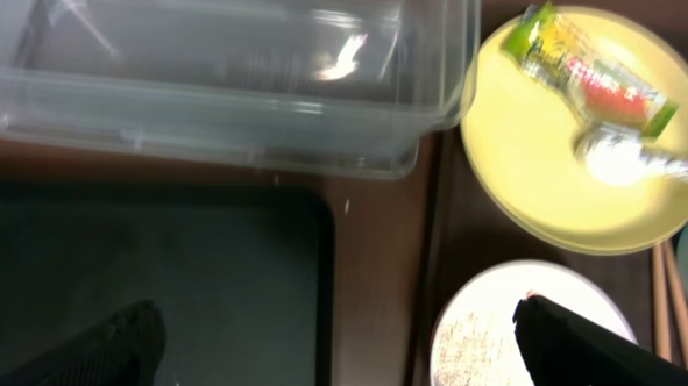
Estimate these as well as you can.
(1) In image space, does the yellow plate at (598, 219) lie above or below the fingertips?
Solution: above
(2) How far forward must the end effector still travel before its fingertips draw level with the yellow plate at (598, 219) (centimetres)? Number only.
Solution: 16.4
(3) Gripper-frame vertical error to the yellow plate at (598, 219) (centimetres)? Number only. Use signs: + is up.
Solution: -7.1
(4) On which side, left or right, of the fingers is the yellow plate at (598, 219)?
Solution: right
